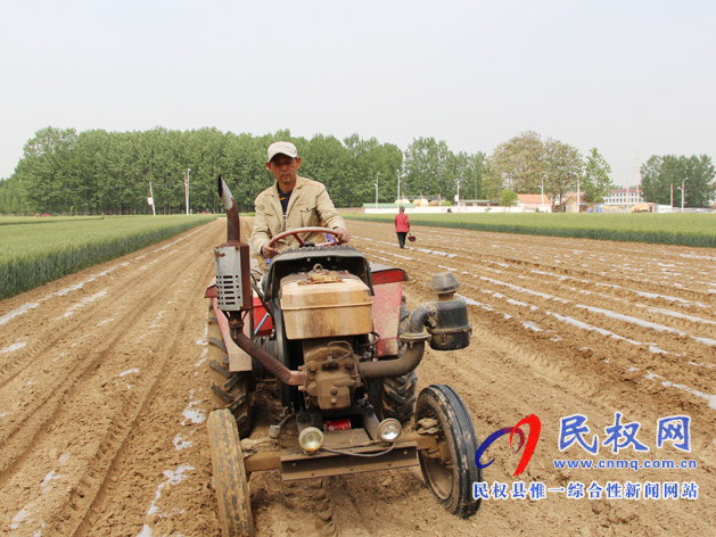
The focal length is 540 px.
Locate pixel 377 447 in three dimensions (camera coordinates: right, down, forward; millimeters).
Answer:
(90, 840, 2524)

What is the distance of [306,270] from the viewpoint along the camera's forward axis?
127 inches

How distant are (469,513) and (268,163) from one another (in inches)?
107

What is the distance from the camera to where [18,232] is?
2072cm

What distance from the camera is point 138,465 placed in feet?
11.2

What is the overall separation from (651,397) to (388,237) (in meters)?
22.2

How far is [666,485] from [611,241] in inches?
762

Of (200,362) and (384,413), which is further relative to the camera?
(200,362)

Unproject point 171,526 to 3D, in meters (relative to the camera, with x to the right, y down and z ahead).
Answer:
(-0.96, 1.32, 2.74)

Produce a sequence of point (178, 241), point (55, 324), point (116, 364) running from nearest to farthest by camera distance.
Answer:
point (116, 364) < point (55, 324) < point (178, 241)

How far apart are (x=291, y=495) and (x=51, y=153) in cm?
8961

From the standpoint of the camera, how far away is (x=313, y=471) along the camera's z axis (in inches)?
97.7

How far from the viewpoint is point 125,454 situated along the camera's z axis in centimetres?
360

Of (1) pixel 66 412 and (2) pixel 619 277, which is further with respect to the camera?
(2) pixel 619 277

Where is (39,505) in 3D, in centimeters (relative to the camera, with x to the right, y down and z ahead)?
(-176, 131, 293)

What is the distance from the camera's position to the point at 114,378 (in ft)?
16.9

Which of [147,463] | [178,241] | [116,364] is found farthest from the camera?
[178,241]

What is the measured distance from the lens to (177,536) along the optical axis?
8.68 feet

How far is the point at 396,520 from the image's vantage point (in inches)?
109

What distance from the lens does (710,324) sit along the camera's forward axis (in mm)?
6622

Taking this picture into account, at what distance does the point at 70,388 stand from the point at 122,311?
12.3 ft

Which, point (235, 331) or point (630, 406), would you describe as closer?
point (235, 331)

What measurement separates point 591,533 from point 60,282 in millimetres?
11852
